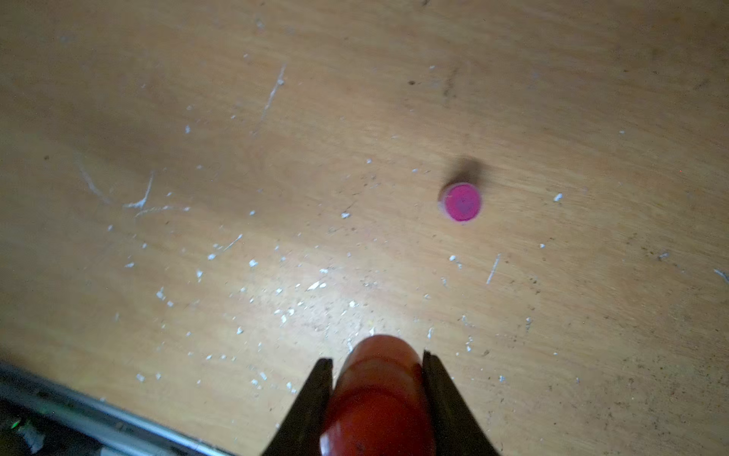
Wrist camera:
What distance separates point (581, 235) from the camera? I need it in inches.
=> approx. 9.6 in
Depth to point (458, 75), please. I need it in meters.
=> approx. 0.237 m
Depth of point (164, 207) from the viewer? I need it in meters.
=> approx. 0.284 m
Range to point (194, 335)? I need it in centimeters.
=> approx. 30.2 cm
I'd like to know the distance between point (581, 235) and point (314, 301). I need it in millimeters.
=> approx. 275 mm
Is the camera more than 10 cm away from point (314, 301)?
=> yes
